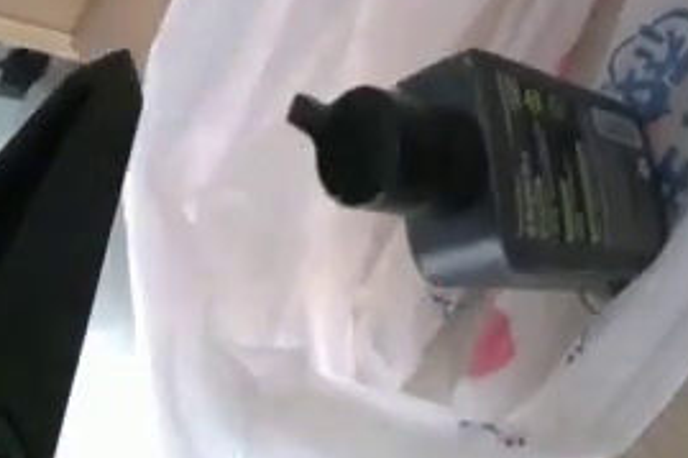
| the bottle at column 494, row 154 - width | 6.3 cm. |
| depth to the bottle at column 494, row 154 | 21.8 cm. |
